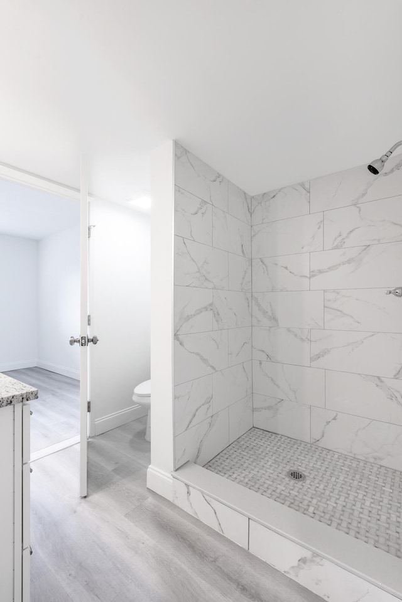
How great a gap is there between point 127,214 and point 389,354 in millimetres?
2685

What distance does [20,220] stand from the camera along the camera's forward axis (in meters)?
4.38

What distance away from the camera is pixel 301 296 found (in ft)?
8.04

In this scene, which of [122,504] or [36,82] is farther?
[122,504]

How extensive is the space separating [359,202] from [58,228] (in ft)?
14.7

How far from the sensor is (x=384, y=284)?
2.06 meters

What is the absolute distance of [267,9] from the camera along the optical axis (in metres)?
1.04

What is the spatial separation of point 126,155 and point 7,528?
2.10 meters

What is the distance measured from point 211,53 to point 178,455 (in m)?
2.19

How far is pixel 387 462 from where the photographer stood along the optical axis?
2062mm

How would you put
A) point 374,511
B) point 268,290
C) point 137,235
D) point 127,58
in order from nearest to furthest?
1. point 127,58
2. point 374,511
3. point 268,290
4. point 137,235

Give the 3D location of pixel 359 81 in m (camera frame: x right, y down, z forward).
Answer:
(0.76, -1.04, 1.36)

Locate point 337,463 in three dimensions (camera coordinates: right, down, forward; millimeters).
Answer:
(1015, 1209, 2127)

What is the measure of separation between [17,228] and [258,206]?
417 centimetres

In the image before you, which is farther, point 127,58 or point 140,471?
point 140,471

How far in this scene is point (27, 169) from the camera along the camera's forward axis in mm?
2256

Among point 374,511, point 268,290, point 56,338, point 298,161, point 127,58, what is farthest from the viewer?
point 56,338

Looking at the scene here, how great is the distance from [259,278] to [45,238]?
447 centimetres

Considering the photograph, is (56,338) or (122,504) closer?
(122,504)

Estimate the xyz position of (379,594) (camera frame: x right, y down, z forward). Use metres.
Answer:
(0.70, 1.16, 1.13)

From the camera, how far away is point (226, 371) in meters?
2.36

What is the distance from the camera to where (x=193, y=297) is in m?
2.01

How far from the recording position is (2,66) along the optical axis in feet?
4.21
